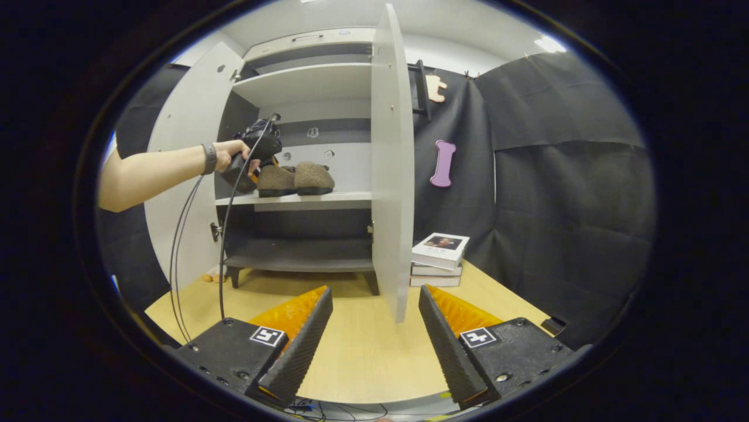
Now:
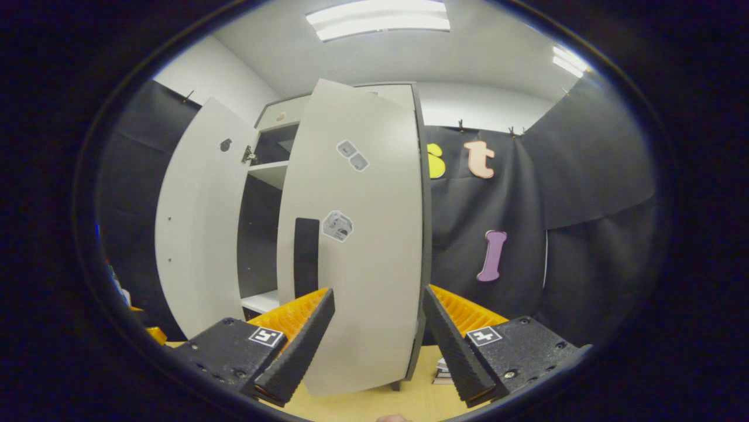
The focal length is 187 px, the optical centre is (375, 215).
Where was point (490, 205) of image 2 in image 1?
[441, 123]
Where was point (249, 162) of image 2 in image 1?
[234, 80]
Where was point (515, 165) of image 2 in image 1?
[466, 97]
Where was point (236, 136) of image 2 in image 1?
[229, 63]
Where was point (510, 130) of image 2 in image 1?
[465, 73]
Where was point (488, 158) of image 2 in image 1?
[440, 88]
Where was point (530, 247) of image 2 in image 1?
[479, 163]
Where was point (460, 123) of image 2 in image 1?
[418, 62]
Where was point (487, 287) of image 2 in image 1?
[440, 192]
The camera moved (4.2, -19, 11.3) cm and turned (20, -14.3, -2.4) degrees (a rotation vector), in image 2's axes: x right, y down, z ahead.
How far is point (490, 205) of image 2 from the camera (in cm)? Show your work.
Match in image 1: (441, 123)
Lens distortion: too large to triangulate
Estimated depth ≈ 78.9 cm
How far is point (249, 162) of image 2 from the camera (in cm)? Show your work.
Match in image 1: (234, 80)
Lens distortion: too large to triangulate
Estimated depth ≈ 45.1 cm
